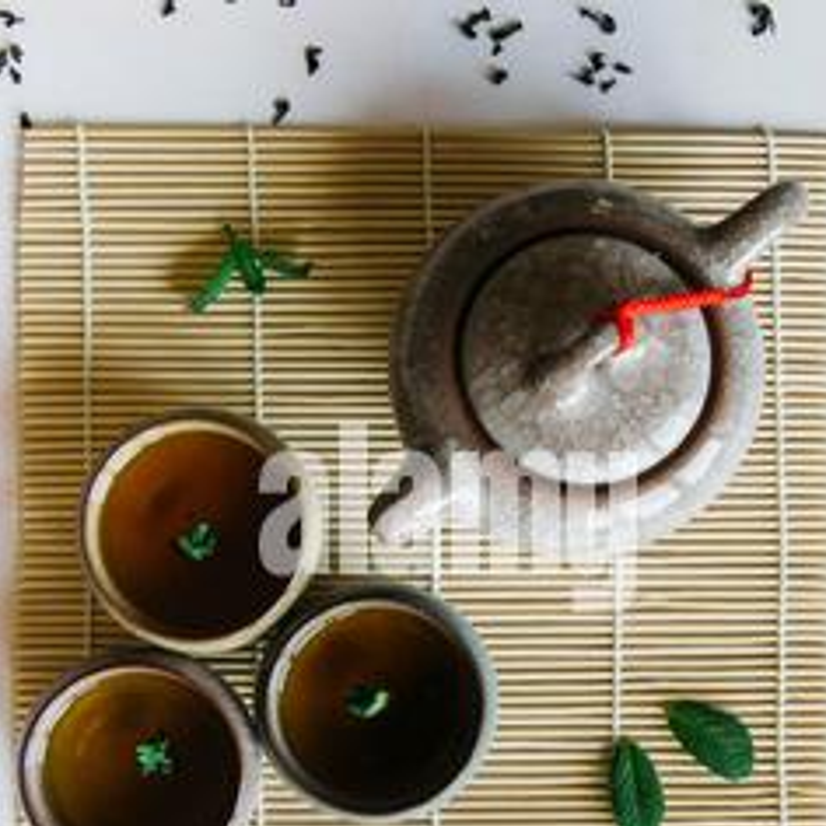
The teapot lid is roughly 2.6 in across.
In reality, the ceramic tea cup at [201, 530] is 2.7 in wide.
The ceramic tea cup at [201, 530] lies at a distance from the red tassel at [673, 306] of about 5.9 in.
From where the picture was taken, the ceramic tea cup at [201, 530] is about 26.4 in away.
